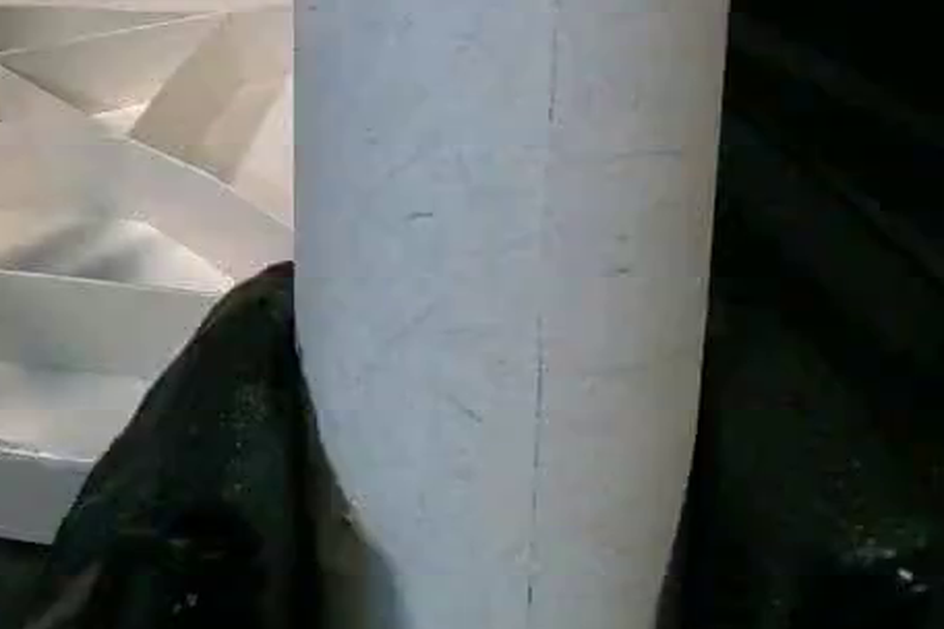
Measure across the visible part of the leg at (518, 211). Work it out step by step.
Actual span ≈ 3.8 cm
Endpoints: (297, 211), (713, 211)
Span in the image = 713 - 297 = 416 px
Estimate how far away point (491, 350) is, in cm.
6.5
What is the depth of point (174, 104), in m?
0.282
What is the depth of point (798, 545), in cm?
6.2
